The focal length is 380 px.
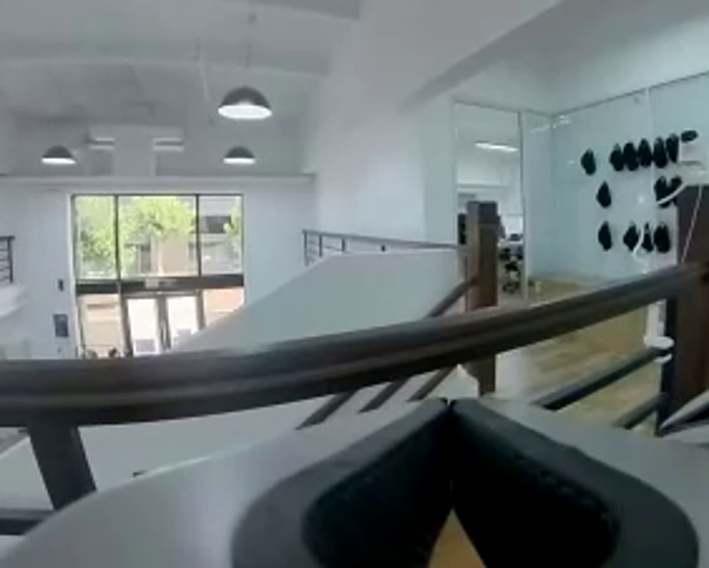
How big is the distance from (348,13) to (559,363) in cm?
406.6

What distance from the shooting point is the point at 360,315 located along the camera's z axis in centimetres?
215.0

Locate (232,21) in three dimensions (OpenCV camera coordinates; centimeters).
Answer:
(-149.7, -282.7, 364.3)

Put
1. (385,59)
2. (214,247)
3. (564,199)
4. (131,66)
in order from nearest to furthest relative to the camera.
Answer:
(385,59)
(564,199)
(131,66)
(214,247)

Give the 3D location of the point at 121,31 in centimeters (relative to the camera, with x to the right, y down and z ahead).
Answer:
(-282.4, -270.4, 359.7)

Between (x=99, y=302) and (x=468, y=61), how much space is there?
6.981 m

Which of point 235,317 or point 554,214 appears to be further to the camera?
point 554,214

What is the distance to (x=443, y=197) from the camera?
317.7 centimetres

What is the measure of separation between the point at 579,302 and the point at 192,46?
513.7cm

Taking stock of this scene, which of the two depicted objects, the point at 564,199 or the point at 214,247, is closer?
the point at 564,199

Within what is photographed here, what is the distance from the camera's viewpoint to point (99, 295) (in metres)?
6.353

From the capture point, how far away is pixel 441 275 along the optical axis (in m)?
2.271

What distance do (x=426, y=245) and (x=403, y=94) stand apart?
1247mm

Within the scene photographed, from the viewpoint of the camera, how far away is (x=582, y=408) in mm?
2032

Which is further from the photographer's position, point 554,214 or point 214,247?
point 214,247

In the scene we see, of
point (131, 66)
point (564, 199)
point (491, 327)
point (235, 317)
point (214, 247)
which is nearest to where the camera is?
point (491, 327)

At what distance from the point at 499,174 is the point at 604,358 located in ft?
7.271

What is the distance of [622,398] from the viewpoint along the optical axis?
6.720ft

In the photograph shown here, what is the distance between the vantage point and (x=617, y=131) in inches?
107.57

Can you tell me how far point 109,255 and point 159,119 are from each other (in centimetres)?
245.3

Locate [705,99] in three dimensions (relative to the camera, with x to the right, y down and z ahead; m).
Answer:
(2.664, -1.363, 1.895)

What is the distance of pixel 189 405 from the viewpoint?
49.2cm

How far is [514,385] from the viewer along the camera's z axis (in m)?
2.563
